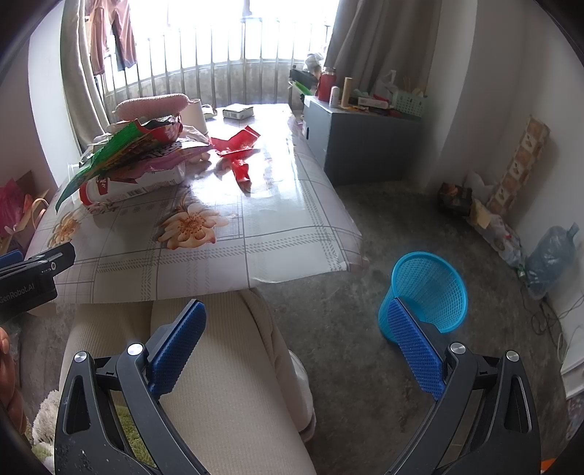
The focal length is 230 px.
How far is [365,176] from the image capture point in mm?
1146

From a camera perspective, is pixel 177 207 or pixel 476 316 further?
pixel 476 316

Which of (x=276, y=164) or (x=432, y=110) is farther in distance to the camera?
(x=432, y=110)

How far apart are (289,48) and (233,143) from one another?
193.4 centimetres

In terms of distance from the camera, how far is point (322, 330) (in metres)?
0.644

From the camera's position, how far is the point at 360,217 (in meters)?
0.991

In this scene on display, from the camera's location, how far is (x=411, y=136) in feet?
3.346

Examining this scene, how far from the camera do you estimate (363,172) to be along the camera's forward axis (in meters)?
1.120

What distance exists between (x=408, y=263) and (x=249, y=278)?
0.536 meters

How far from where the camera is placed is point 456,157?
1029 mm

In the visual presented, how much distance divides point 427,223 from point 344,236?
95.3 centimetres

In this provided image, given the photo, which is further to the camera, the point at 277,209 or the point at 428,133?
the point at 428,133

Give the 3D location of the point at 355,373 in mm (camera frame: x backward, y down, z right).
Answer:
(-552, 386, 165)

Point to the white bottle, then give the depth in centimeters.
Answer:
[139,183], 25.7 centimeters

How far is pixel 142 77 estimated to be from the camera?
1300 millimetres

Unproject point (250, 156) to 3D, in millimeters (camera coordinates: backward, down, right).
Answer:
(-366, -144, -82)

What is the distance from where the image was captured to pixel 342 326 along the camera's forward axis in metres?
0.653

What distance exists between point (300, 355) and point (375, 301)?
1.014 feet
